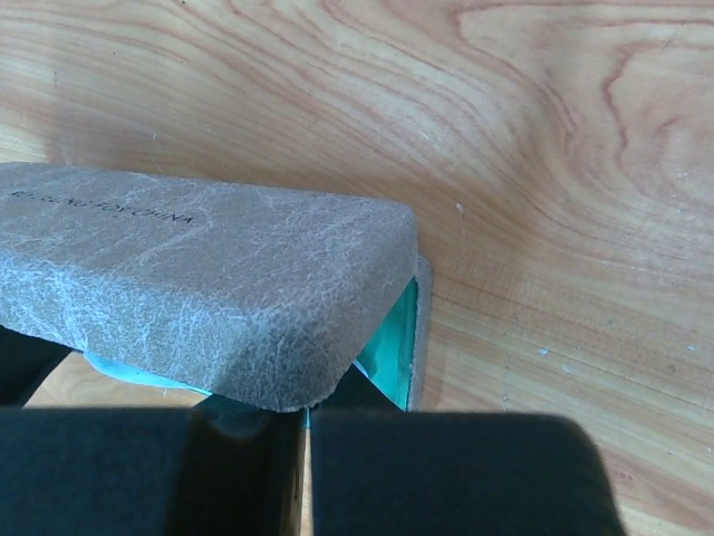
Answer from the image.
How far away does the spot at pixel column 11, row 46 sit from the point where this was shot?
A. 9.7 cm
B. 18.3 cm

B

Work out how far the spot at pixel column 272, row 183 is from the camera's viewpoint.
A. 4.7 cm
B. 15.9 cm
C. 8.6 cm
D. 29.3 cm

B

So how far away from us is the spot at pixel column 404, row 470 in this picture?
A. 3.1 cm
B. 1.6 cm
C. 0.8 cm

A

What's the depth of the spot at pixel column 433, row 190 in this frame?
A. 13.9 cm
B. 7.0 cm

A

Verify: the spot at pixel column 669, row 363 has smaller depth from the camera than the spot at pixel column 270, row 357.
A. Yes
B. No

B

Estimate the distance between the camera and the spot at pixel column 242, row 373.
A. 7.6 cm
B. 25.8 cm
C. 14.0 cm

A

